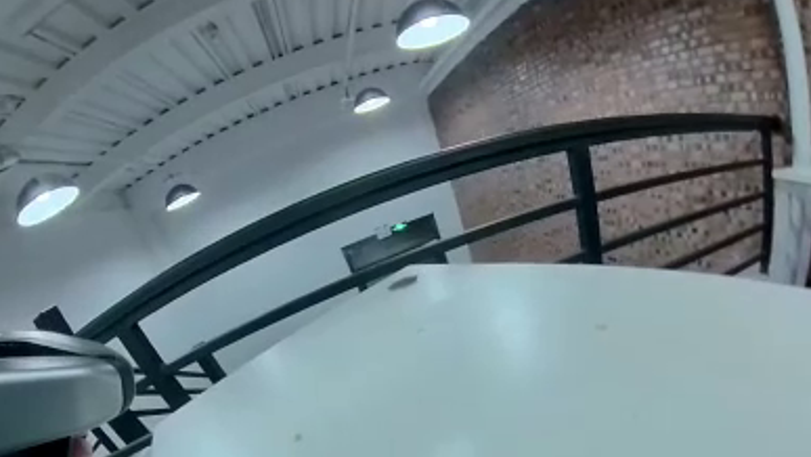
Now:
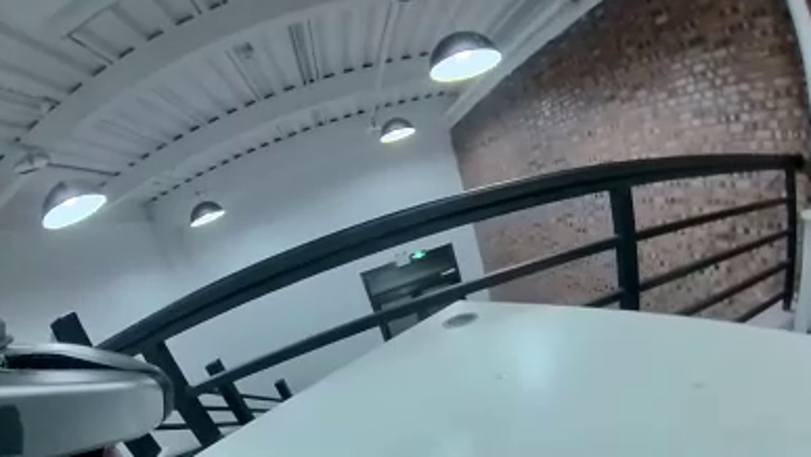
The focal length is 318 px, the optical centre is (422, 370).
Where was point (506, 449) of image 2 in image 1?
[406, 387]
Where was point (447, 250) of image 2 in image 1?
[428, 221]
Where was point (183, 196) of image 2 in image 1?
[157, 180]
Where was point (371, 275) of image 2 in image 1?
[353, 250]
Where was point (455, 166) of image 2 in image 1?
[434, 134]
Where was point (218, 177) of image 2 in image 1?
[192, 158]
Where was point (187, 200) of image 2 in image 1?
[161, 184]
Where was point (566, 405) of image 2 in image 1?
[469, 348]
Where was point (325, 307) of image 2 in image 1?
[301, 276]
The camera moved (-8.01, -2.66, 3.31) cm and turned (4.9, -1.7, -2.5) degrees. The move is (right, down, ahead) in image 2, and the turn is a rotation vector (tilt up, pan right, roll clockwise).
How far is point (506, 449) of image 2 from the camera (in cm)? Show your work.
Same point in image 1: (406, 387)
Lens distortion: small
With the camera's turn undone = (406, 387) rotated by (-4.9, 1.7, 2.5) degrees = (414, 414)
Parallax in x = 414 - 506 = -92 px
Pixels from centre = 414 - 422 = -8 px
Depth = (focal length × move right - pixels from centre × move ahead) / parallax = (318 × (-8.01) - (-8) × 3.31) / (-92) = (-2547.18 - (-26.48)) / (-92) = -2520.7 / (-92) = 27.4 cm
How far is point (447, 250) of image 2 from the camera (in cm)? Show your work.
Same point in image 1: (428, 221)
Lens distortion: too large to triangulate
Depth ≈ 591.0 cm
